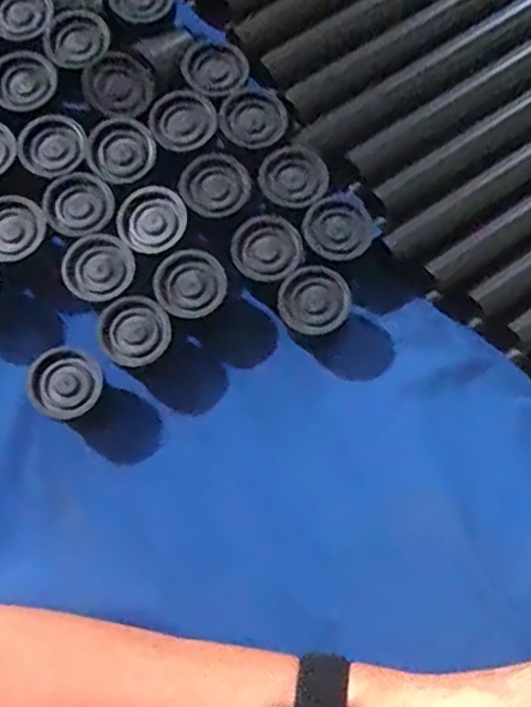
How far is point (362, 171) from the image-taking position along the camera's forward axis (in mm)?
384

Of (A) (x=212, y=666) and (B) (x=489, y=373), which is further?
(B) (x=489, y=373)

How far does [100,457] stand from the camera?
361 mm

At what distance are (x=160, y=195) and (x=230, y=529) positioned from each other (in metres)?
0.174

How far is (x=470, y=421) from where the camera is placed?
36.2 centimetres

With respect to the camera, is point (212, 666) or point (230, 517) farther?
point (230, 517)

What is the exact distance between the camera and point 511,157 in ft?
1.288

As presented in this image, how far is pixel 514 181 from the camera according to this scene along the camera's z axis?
38.8 centimetres

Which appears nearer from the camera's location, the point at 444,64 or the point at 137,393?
the point at 137,393

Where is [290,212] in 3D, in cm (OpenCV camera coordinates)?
(1.3, -7.1, 36.7)

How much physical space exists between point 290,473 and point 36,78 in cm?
24.5

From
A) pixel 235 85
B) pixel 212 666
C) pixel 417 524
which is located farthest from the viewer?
pixel 235 85

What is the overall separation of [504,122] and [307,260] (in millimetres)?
143

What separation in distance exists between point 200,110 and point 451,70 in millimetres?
145

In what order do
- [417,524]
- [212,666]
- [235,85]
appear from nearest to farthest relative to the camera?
[212,666], [417,524], [235,85]

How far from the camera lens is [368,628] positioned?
1.096ft

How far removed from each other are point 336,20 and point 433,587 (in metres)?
0.317

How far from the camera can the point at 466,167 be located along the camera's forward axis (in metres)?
0.390

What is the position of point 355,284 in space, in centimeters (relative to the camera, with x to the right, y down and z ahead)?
(4.6, -3.5, 36.4)

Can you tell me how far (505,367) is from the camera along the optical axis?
1.205 ft

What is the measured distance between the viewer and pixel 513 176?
388 millimetres

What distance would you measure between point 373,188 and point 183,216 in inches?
4.00

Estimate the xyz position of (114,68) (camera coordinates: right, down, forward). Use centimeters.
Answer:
(-7.9, -14.9, 38.9)
